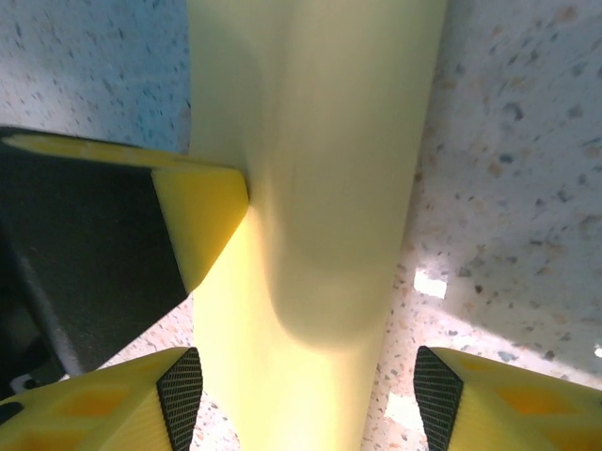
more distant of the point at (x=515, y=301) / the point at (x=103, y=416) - The point at (x=515, y=301).
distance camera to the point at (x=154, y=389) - 6.9 centimeters.
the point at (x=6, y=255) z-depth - 7.4 centimeters.
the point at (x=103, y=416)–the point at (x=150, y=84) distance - 11.6 centimeters.
